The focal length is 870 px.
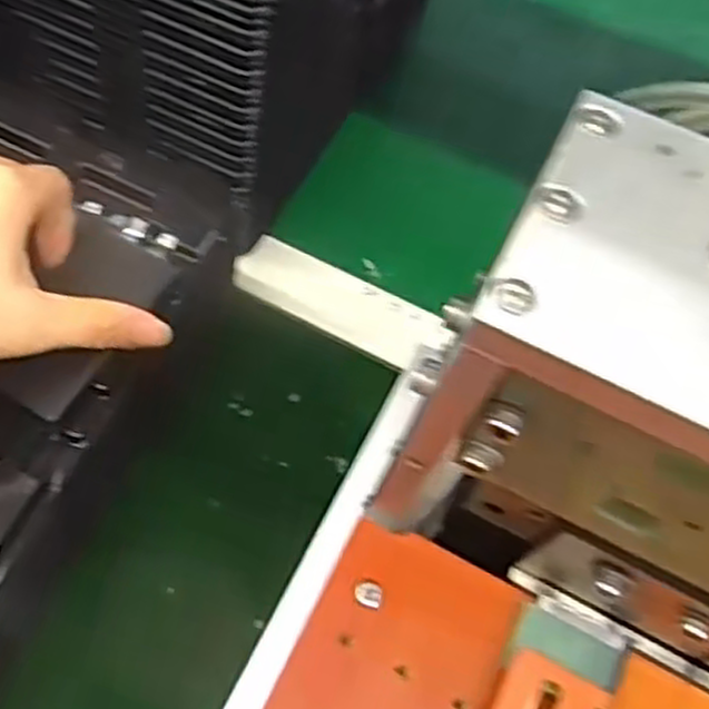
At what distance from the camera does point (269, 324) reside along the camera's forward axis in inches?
17.46

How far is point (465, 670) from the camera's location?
0.977ft

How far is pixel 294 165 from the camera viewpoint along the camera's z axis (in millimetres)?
502

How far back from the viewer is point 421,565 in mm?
307

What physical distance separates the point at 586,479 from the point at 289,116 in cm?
27.4

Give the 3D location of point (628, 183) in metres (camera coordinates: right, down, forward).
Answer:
(0.064, -0.042, 0.223)

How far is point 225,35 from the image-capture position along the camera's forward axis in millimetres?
362

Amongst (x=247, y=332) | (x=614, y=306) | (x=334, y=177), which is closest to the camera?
(x=614, y=306)

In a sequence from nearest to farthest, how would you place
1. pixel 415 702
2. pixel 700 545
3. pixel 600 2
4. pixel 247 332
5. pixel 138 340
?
1. pixel 700 545
2. pixel 415 702
3. pixel 138 340
4. pixel 247 332
5. pixel 600 2

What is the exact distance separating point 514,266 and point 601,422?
44 mm

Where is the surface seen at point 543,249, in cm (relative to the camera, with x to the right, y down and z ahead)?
(4.2, -2.4, 20.9)

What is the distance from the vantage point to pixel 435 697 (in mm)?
294

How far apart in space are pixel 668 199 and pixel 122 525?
28.5 cm

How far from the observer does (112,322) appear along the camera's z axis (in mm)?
320

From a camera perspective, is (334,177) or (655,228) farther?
(334,177)

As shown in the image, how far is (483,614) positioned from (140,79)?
0.269 meters

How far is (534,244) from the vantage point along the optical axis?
8.25 inches

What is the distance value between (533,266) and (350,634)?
0.492ft

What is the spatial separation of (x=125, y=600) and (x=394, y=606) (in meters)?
0.151

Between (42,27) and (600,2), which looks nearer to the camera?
(42,27)

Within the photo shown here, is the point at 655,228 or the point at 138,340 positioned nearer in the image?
the point at 655,228

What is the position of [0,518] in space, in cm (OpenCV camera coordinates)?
(-13.6, 6.3, 31.8)

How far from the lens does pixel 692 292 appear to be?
21.1 centimetres
